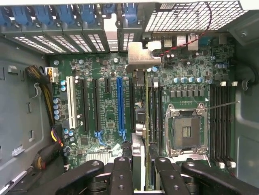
Jaw opening for the CPU socket at (186, 130) (centimetres)? Tell me briefly.
The CPU socket at (186, 130): about 7.7 cm.
In three-dimensional space, how far apart are the motherboard at (101, 65) and the CPU socket at (186, 130) (centimetres)? Tell me briefly.
approx 18.6 cm
